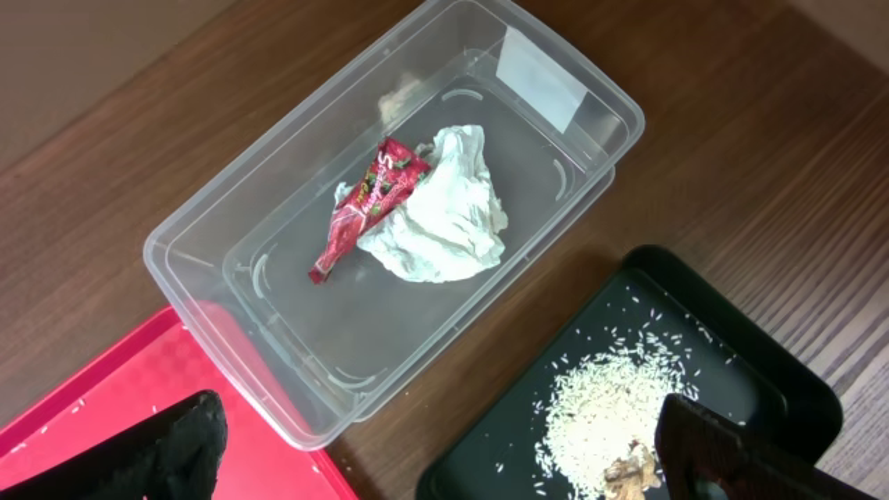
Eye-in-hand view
<question>With a tolerance of 2 cm, is the gripper pointed at the red wrapper at pixel x=396, y=171? True or false?</question>
<answer>false</answer>
<question>How far do I need to slide sideways to line up with the black tray at pixel x=760, y=388? Roughly is fine. Reply in plain English.</question>
<answer>From here, 26 cm right.</answer>
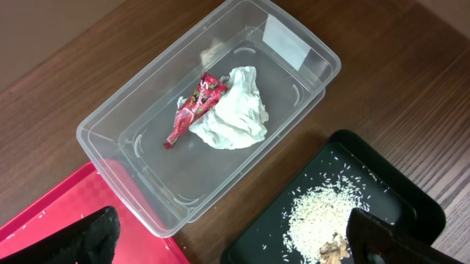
<question>With a tolerance of 2 cm, is the gripper pointed at the red wrapper at pixel x=211, y=89? True or false?</question>
<answer>false</answer>
<question>How far do I need to slide sideways to line up with the black tray at pixel x=404, y=206? Roughly is fine. Reply in plain English.</question>
<answer>From here, 26 cm right.</answer>
